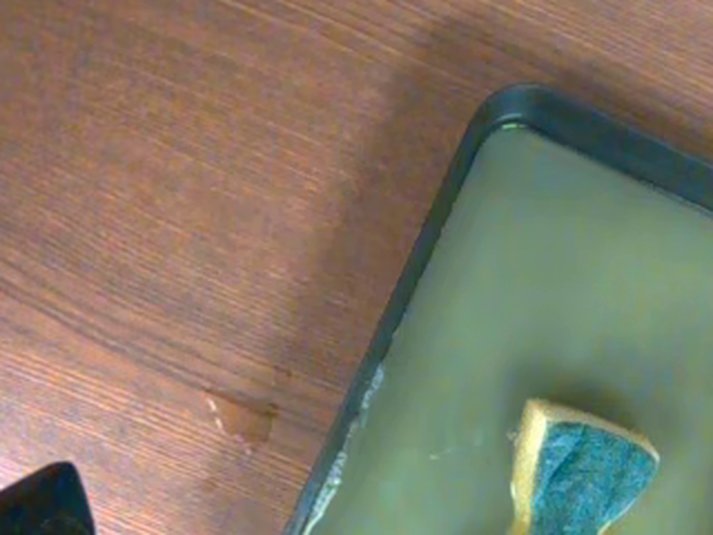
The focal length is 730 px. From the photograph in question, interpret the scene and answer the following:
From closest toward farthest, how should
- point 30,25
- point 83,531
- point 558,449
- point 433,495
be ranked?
point 83,531, point 558,449, point 433,495, point 30,25

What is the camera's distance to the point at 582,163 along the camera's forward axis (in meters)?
0.316

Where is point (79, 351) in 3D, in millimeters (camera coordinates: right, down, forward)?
(-116, 35, 327)

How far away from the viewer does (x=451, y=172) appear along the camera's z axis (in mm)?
294

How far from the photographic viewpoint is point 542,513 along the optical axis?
0.937 feet

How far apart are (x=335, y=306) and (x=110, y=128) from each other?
0.127 meters

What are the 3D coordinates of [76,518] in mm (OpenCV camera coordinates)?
(-35, 32, 99)

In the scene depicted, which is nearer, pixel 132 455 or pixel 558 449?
pixel 558 449

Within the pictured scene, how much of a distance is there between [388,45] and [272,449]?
18.6 cm

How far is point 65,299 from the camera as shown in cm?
32.8

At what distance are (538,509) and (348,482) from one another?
8.0cm

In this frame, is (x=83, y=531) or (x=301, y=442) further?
(x=301, y=442)

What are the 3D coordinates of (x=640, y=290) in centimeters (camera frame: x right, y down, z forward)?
(12.7, 1.1, 31.1)

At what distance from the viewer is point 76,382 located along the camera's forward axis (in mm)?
326

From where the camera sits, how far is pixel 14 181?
0.333 m

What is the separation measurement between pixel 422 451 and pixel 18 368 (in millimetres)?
174

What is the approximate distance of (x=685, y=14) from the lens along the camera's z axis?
323mm

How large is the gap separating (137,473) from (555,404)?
180 mm

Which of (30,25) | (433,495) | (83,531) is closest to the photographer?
(83,531)

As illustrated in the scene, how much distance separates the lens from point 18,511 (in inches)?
3.42

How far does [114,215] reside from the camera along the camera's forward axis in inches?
12.99

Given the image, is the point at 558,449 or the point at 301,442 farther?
the point at 301,442

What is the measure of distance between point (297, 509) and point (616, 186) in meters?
0.192
